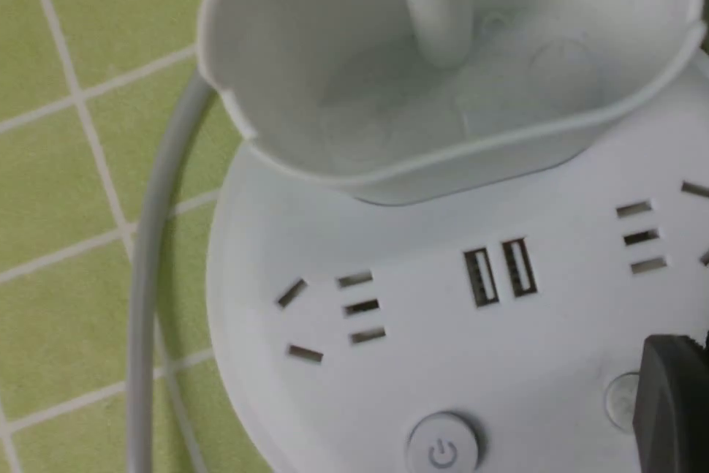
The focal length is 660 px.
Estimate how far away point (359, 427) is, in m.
0.146
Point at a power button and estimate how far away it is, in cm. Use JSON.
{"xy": [444, 450], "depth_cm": 14.4}
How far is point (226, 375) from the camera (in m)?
0.151
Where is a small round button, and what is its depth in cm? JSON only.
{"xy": [620, 401], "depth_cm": 14.5}
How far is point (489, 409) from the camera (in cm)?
14.6
